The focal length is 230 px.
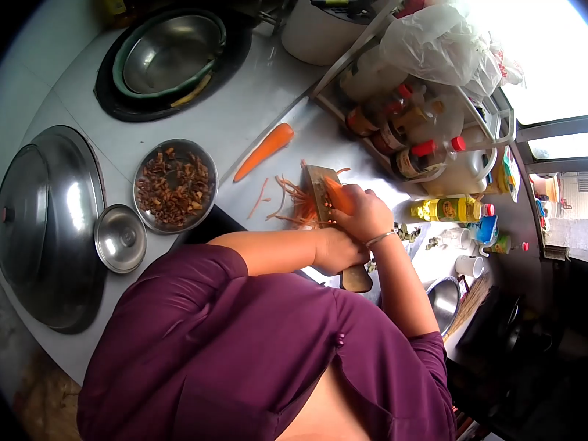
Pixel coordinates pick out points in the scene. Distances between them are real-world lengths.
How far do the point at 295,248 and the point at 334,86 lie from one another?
0.465m

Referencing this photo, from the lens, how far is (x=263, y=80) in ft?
1.638

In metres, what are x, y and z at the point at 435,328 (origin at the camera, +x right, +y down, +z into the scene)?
(0.245, 0.187, 0.306)

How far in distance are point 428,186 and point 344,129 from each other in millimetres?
322

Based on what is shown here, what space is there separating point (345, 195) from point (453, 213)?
0.385 m

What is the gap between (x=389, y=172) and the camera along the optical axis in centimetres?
63.7

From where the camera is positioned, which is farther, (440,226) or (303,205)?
(440,226)

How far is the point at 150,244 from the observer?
1.409 feet

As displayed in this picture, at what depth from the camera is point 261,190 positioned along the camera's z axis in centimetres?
55.0

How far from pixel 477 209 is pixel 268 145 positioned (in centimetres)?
61.0

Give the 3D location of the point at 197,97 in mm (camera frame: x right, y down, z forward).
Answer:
(-241, -303, 464)

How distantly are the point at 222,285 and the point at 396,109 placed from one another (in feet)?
1.658

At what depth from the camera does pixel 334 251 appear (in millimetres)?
375

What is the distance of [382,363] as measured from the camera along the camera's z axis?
7.77 inches

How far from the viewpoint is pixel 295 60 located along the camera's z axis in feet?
1.671

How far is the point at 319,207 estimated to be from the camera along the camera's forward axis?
47.1 centimetres

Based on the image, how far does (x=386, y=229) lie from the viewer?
0.361m

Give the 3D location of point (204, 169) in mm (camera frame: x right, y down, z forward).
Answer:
(-198, -113, 468)

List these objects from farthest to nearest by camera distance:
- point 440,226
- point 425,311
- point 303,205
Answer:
point 440,226
point 303,205
point 425,311

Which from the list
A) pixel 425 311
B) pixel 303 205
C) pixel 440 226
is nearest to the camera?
pixel 425 311

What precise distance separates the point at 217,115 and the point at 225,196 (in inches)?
7.83
